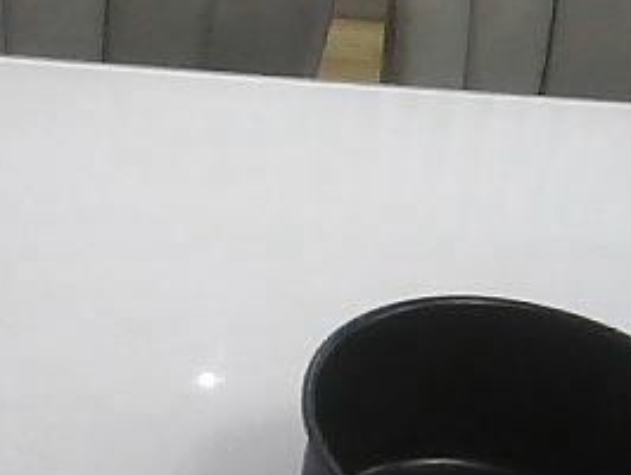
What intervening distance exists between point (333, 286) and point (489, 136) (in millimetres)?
279

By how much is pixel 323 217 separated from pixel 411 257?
0.065m

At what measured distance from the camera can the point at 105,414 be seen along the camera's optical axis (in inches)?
20.72

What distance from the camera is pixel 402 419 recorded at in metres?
0.500

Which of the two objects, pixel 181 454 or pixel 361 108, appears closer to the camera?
pixel 181 454

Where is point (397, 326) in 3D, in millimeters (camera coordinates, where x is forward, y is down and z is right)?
(475, 37, 34)

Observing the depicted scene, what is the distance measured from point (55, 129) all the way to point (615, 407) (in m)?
0.455

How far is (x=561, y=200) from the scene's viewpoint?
80.3cm

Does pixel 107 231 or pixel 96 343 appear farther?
pixel 107 231

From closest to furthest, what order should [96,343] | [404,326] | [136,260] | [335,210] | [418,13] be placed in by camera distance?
[404,326] < [96,343] < [136,260] < [335,210] < [418,13]

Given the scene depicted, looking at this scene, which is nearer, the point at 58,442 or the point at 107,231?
the point at 58,442

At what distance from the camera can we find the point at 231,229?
69.9 cm

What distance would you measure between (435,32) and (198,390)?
0.838 metres

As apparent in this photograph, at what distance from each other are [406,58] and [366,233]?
24.08 inches

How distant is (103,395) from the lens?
1.766ft

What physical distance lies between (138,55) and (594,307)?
2.692 feet

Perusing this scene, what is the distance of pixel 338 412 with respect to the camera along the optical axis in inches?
18.18

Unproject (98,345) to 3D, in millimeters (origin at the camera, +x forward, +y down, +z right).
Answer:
(574, 53, -106)

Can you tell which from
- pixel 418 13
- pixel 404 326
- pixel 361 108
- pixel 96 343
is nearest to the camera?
pixel 404 326

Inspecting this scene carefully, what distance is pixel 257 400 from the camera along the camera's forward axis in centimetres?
54.9

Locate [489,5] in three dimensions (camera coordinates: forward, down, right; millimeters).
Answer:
(1370, -273, 206)

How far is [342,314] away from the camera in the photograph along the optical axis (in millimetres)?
630

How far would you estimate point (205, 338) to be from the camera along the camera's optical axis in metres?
0.590
